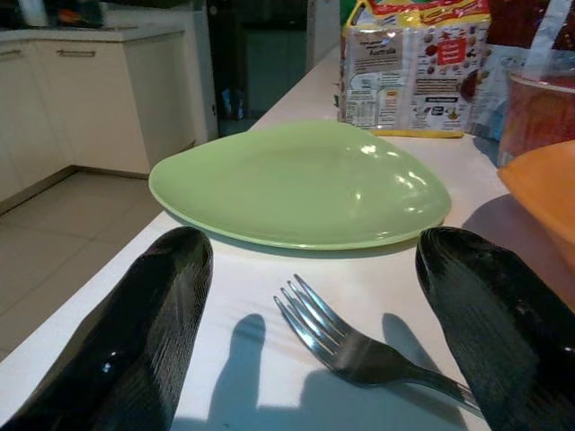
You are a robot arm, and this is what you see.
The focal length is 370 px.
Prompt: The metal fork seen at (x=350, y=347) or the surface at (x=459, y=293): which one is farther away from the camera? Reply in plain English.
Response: I think the metal fork seen at (x=350, y=347).

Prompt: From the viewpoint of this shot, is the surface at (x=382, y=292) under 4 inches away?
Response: no

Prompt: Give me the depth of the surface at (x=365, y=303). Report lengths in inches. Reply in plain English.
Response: Roughly 7.3 inches.

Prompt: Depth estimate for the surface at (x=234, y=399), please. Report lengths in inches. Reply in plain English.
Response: About 5.6 inches.

